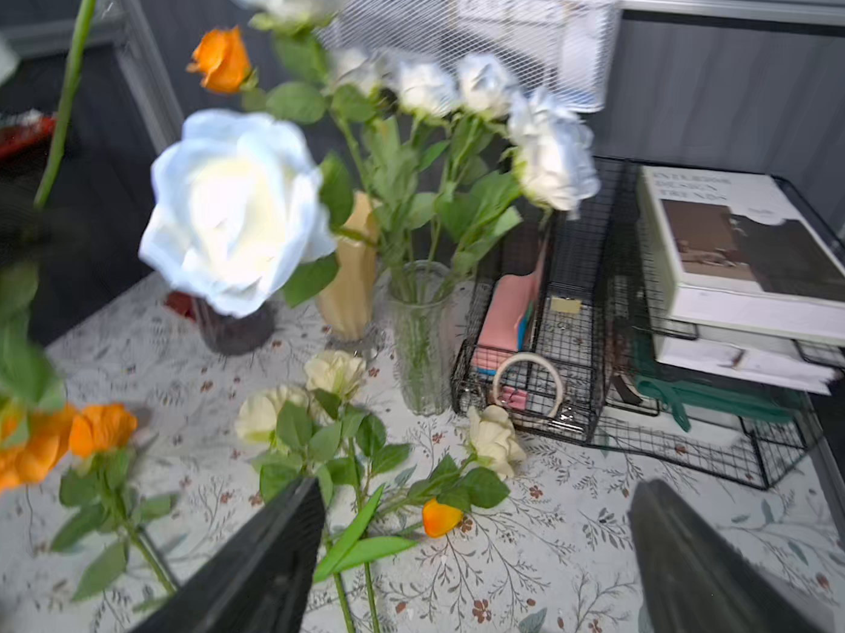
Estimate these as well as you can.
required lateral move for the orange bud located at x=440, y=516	Left
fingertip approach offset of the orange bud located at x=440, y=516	21.9 centimetres
